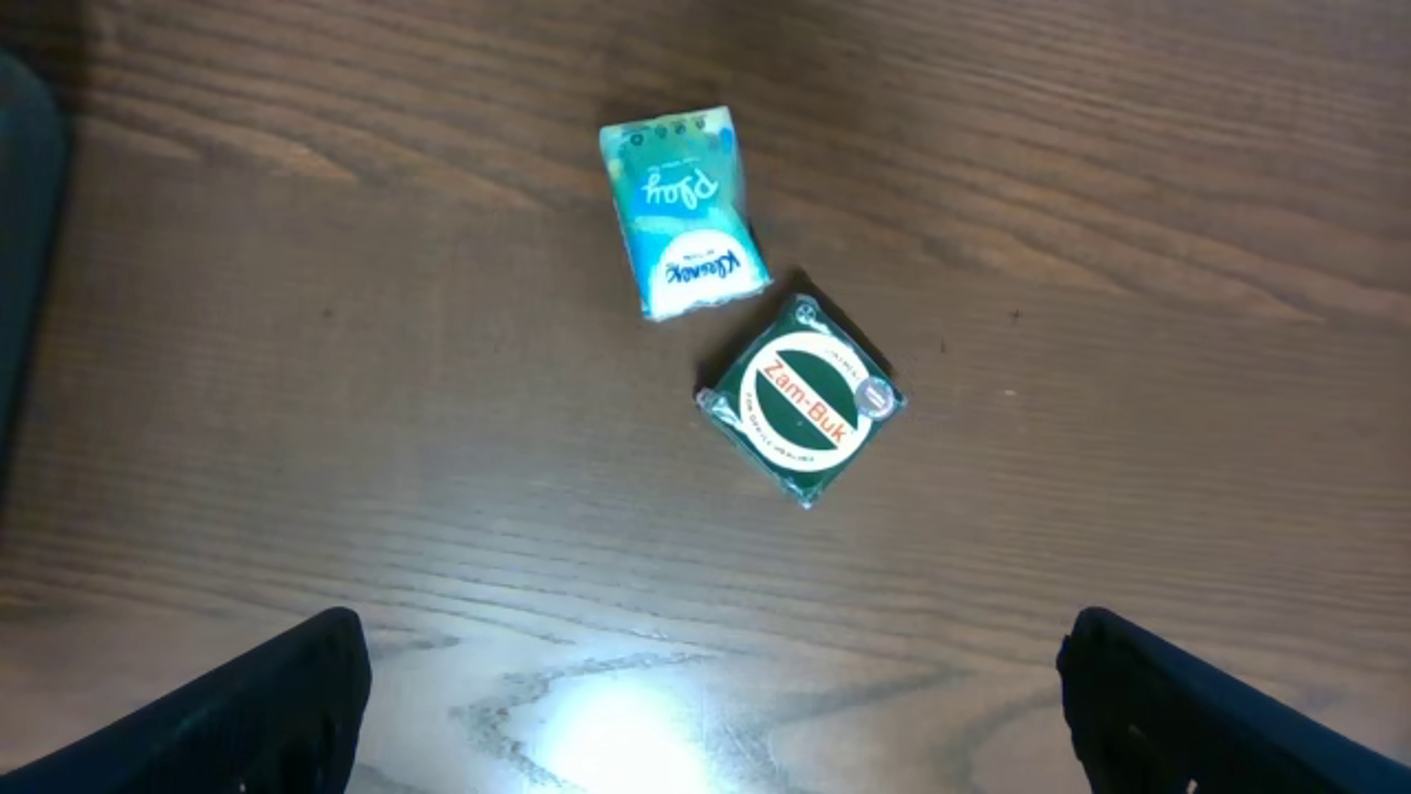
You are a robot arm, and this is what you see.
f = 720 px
Prompt: depth of the teal tissue pack at (673,153)
(1) 16.8 centimeters
(2) 72.8 centimeters
(3) 27.4 centimeters
(4) 44.7 centimeters
Response: 3

Prompt: The teal tissue pack at (673,153), length end to end?
(1) 10.6 centimeters
(2) 7.4 centimeters
Response: 2

Prompt: I need the width of the teal tissue pack at (673,153).
(1) 15.8 centimeters
(2) 4.9 centimeters
(3) 8.8 centimeters
(4) 2.7 centimeters
Response: 2

Prompt: For a 3.2 centimeters opening, is the green Zam-Buk tin at (801,400) narrow enough?
(1) Yes
(2) No
Response: 2

